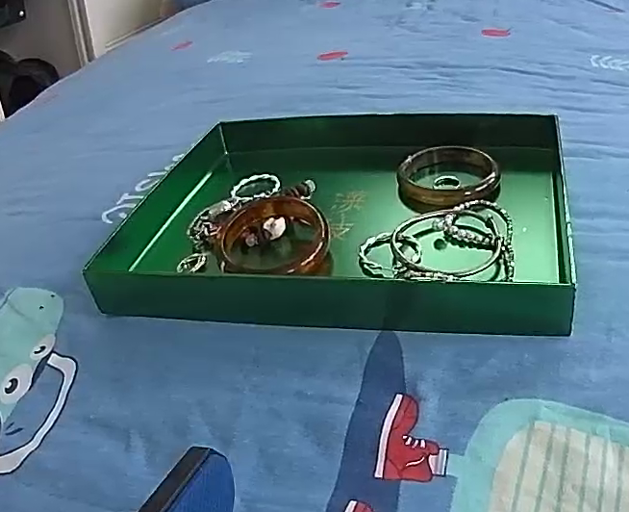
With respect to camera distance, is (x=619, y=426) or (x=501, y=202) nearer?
(x=619, y=426)

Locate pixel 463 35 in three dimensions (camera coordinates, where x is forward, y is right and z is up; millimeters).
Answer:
(827, 208, 333)

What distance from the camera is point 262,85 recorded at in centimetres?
73.2

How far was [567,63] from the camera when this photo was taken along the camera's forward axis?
2.216 feet

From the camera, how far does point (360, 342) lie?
315mm

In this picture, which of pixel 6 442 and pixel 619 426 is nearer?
pixel 619 426

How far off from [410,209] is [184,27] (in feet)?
3.310

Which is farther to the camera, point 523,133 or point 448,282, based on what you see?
point 523,133

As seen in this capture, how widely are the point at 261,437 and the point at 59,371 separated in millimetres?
162

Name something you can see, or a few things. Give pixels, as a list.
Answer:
- amber bangle [274,236]
- silver bangles [440,243]

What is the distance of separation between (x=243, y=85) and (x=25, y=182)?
302mm

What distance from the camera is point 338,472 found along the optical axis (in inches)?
10.10

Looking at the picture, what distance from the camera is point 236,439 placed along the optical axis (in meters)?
0.283

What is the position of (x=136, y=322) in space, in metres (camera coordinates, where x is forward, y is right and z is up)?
(0.375, -0.118, -0.041)

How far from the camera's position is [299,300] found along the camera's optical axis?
327mm

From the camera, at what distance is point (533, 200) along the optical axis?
1.304ft

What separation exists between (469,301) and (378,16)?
83.5cm

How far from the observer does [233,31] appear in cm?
107.0
